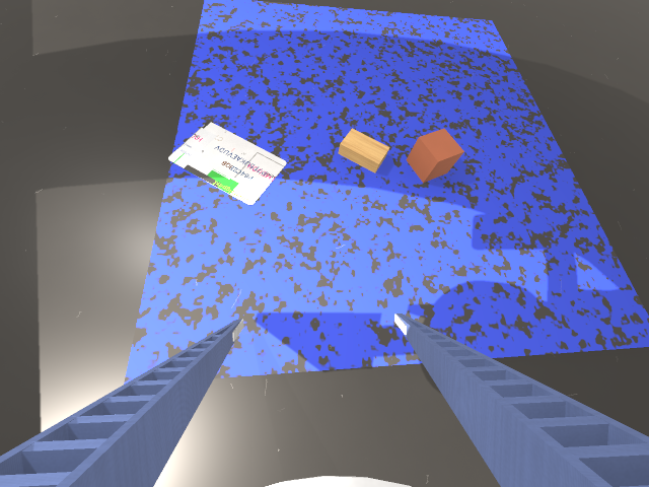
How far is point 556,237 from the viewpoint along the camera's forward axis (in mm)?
232

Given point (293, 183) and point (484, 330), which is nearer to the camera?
point (484, 330)

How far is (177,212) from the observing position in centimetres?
20.7

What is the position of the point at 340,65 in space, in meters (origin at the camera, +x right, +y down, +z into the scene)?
(0.018, -0.199, 0.298)

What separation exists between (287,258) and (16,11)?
0.403 metres

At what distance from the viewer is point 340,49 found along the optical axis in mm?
310

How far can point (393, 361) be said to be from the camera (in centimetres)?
17.9

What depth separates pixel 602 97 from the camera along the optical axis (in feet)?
1.061

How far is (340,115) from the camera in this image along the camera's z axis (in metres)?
0.267

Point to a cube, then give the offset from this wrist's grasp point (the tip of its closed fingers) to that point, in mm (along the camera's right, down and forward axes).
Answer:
(434, 154), offset (94, -121, 52)

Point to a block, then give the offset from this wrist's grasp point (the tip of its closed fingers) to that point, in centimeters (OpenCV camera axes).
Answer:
(363,150), offset (3.7, -13.0, 6.8)

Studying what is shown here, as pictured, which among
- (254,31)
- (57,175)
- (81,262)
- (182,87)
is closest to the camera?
(81,262)

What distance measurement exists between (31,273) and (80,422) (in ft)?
0.576

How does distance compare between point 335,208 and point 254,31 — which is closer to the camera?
point 335,208

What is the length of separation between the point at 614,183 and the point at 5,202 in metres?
0.534

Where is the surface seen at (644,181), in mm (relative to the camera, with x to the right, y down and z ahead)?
(328, -64, 273)

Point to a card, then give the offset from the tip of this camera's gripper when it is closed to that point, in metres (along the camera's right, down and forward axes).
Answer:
[228, 162], offset (-0.080, -0.118, 0.063)

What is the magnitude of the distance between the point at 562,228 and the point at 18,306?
417 mm

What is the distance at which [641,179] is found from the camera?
0.273 metres

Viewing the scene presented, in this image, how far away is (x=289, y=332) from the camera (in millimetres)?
180
